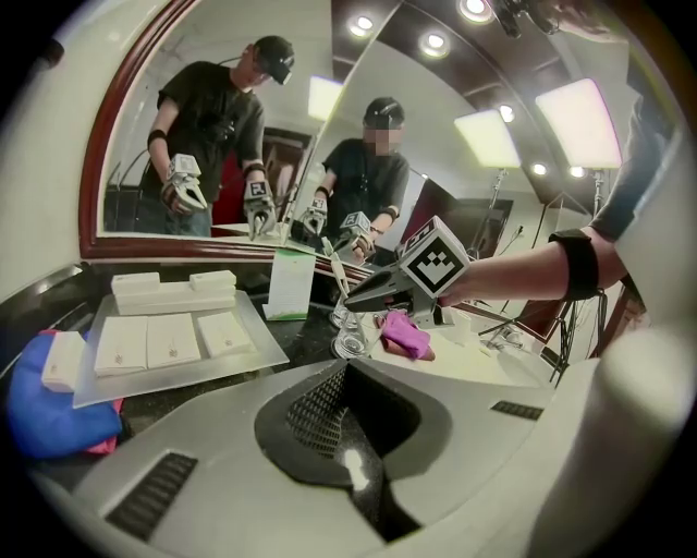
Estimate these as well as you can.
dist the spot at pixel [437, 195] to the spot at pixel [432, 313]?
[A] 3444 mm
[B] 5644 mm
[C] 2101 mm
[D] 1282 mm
[C]
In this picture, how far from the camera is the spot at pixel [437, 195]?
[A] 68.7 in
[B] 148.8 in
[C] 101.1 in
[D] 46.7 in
[A]
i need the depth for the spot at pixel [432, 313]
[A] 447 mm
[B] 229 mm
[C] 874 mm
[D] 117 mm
[B]
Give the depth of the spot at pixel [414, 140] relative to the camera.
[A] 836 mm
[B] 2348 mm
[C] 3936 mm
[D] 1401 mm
[D]
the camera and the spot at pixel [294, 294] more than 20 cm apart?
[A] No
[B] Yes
[B]
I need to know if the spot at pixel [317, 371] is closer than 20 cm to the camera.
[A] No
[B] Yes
[B]
